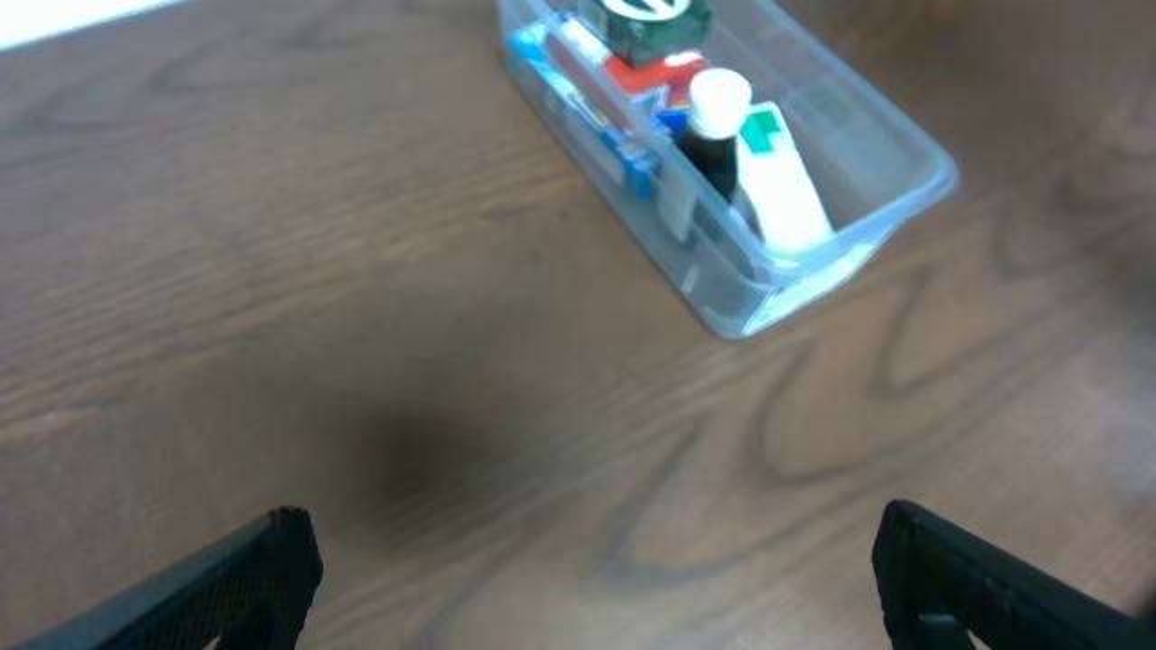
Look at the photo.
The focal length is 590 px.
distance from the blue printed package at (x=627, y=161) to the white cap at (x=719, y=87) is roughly 9.4 centimetres
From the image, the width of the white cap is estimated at 3.1 centimetres.
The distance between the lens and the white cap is 29.3 centimetres.
